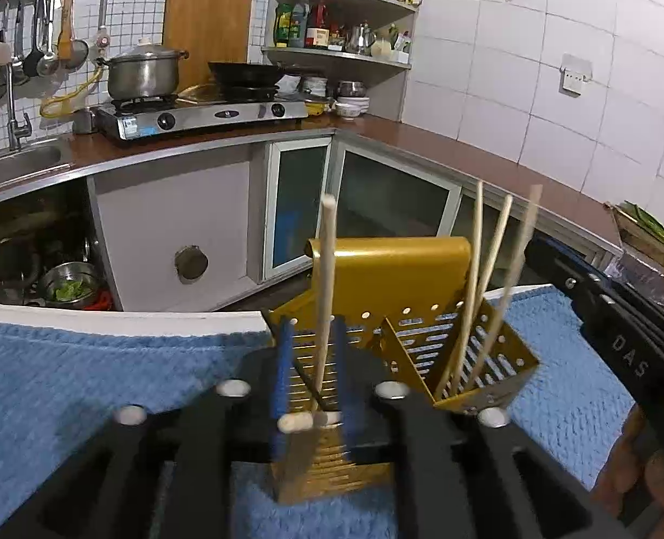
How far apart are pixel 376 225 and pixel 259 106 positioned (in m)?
0.63

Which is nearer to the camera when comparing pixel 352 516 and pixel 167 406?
pixel 352 516

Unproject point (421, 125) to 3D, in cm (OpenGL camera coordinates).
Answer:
(46.9, 72.2, -155.5)

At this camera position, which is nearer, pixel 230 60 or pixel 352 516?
pixel 352 516

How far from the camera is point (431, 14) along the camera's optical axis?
1.25 meters

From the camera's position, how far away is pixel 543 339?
1.242ft

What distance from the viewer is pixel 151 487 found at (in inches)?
2.10

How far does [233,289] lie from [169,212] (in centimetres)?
46.4

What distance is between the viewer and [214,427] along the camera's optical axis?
0.211 ft

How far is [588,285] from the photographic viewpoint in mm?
117

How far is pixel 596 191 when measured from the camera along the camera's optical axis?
3.552ft

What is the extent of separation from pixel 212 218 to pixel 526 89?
1.41 metres

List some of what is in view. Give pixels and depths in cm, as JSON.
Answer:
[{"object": "holder", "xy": [388, 267], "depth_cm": 18.3}, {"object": "soft towel", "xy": [41, 386], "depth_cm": 20.5}, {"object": "bare worktop", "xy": [94, 315], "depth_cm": 30.3}]

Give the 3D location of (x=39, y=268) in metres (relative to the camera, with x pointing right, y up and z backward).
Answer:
(-0.972, -0.022, -0.804)

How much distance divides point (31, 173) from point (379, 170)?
1.12 m

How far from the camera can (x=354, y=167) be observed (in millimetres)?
1248

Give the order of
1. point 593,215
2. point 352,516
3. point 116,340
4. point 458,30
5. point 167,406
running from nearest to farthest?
point 352,516 → point 167,406 → point 116,340 → point 593,215 → point 458,30

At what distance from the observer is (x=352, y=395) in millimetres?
82
